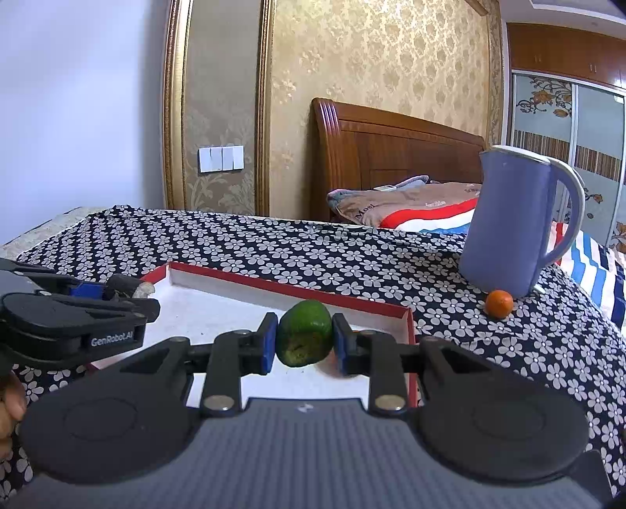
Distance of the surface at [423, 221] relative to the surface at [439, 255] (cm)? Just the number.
58.3
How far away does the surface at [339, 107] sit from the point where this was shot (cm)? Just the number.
122.8
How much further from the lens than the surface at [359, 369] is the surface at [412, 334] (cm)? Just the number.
17.6
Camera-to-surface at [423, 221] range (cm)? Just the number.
105.2
